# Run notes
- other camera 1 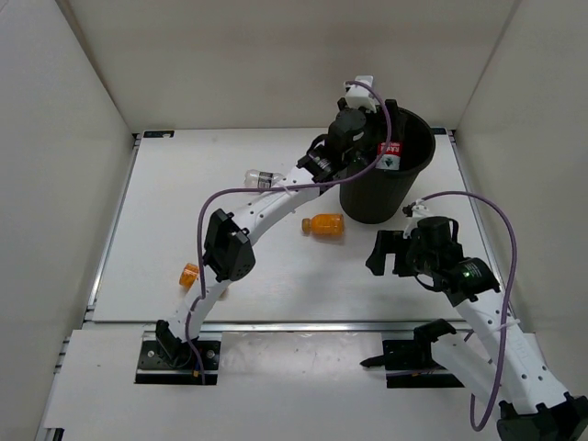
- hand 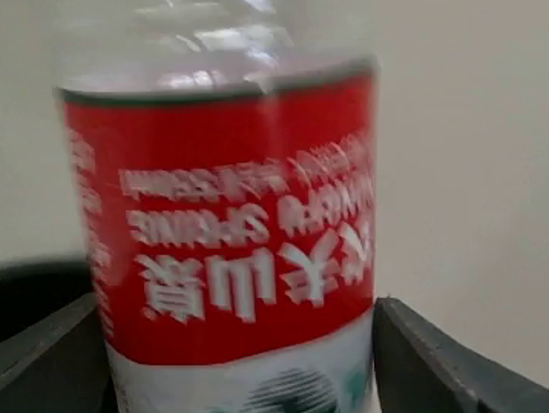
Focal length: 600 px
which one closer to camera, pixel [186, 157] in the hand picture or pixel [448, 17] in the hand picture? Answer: pixel [186, 157] in the hand picture
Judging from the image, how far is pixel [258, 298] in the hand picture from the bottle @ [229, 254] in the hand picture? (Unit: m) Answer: 0.011
